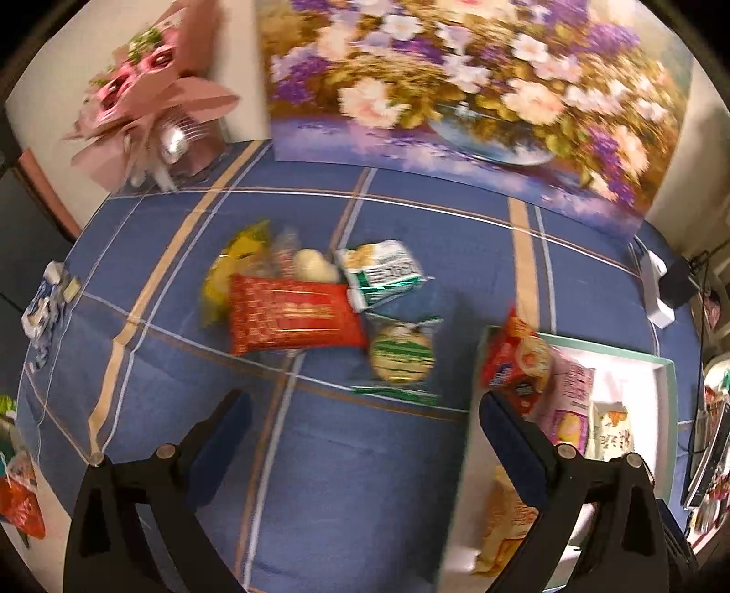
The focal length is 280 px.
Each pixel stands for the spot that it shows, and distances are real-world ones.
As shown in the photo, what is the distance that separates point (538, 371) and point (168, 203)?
541mm

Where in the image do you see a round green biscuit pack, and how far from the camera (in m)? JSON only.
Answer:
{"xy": [402, 356], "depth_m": 0.217}

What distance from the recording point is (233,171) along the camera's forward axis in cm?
38.0

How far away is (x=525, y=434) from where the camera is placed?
0.074m

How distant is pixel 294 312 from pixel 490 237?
9.30 inches

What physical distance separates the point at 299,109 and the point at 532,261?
0.361 meters

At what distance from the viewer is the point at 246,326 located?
0.173 metres

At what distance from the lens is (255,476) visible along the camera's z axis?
0.635 ft

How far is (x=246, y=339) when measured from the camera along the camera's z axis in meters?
0.170

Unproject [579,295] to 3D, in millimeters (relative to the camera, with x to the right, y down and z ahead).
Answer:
(253, -21, 258)

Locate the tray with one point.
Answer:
[662,365]

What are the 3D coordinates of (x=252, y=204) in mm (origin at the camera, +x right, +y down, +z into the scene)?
(-151, -146, 337)

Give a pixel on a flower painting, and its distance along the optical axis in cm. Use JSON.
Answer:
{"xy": [456, 91], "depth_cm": 24.0}

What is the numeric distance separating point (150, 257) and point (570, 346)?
51.8 centimetres

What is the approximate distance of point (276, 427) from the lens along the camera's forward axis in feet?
0.700

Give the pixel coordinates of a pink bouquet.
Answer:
(151,105)

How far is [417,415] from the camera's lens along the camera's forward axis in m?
0.215

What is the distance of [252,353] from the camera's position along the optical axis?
243 mm

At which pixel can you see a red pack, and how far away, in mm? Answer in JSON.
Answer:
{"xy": [292, 315], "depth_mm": 198}

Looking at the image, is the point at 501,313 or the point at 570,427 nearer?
the point at 570,427

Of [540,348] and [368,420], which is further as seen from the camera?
[368,420]

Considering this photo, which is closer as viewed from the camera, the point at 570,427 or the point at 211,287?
the point at 570,427
